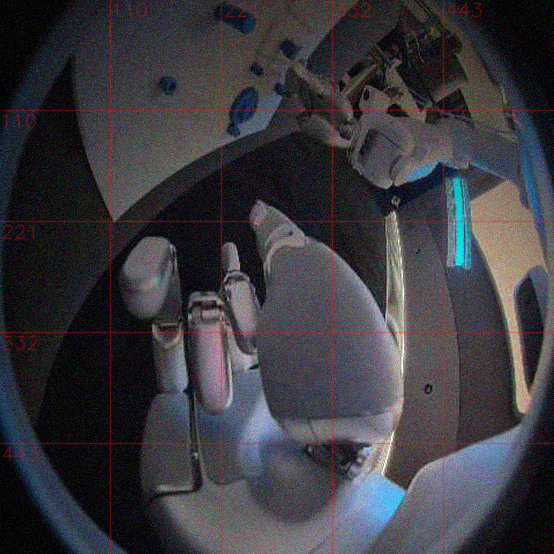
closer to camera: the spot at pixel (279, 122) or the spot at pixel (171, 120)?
The spot at pixel (171, 120) is the nearer one.

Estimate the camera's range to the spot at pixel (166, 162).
Depth: 17.1 cm.

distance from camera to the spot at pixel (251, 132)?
Estimated at 31.5 cm.

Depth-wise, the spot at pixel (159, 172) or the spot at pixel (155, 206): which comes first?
That's the spot at pixel (159, 172).

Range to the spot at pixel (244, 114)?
Approximately 20.9 cm.

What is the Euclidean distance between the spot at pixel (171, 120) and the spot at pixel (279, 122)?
Close to 39.6 cm.

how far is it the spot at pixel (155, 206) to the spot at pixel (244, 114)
My estimate is 20.3 cm.

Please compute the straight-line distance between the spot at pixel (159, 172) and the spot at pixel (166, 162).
That's roughly 1.5 cm.

